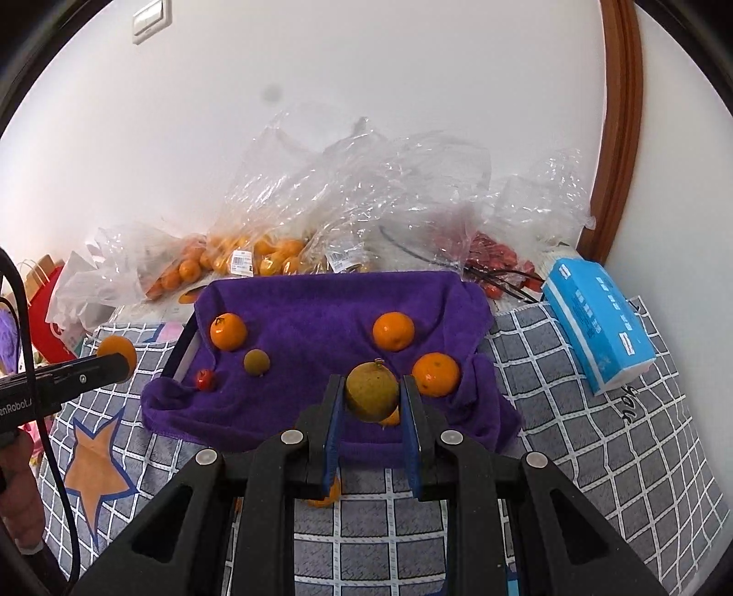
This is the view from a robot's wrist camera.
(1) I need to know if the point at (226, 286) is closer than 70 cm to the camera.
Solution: yes
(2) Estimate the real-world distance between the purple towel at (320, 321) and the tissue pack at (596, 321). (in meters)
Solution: approx 0.303 m
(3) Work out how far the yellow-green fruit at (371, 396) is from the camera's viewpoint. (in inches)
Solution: The depth is 4.1 in.
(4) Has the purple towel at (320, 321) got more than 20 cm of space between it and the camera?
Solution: yes
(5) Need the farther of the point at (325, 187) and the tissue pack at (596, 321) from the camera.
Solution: The point at (325, 187).
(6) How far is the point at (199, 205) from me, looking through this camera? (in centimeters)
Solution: Roughly 42.1 cm.
